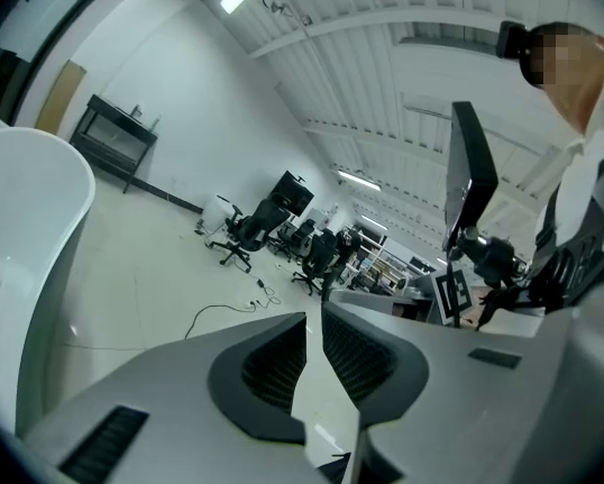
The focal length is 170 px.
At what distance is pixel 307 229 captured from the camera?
393.1cm

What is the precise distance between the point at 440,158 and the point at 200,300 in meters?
3.140

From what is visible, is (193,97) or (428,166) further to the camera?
(428,166)

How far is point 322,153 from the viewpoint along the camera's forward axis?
3.916 m

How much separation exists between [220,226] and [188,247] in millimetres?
914

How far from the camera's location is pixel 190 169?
2.294m

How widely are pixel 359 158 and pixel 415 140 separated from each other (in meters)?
1.533

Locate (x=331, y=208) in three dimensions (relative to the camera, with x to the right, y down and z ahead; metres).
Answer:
(0.925, -1.047, 5.139)

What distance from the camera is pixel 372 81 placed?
4.469 feet

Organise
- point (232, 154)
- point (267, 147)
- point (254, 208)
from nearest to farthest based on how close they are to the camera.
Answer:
1. point (232, 154)
2. point (267, 147)
3. point (254, 208)

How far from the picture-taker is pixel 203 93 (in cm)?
173.1

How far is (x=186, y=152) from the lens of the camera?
2111 mm

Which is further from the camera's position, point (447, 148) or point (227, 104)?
point (227, 104)

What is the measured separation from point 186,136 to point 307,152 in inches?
98.81

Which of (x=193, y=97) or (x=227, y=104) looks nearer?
(x=193, y=97)

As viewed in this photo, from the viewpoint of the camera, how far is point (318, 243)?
2838mm

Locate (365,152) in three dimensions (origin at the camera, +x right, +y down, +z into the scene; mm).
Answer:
(1247, -1766, 2924)

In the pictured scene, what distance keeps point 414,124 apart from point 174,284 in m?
3.085

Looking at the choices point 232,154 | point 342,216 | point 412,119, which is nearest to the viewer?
point 412,119

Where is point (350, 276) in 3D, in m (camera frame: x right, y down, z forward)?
(1.152, 0.844, 3.930)

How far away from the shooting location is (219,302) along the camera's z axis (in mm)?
1416

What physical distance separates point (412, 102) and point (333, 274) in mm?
2671

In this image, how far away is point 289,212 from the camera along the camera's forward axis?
2.113m
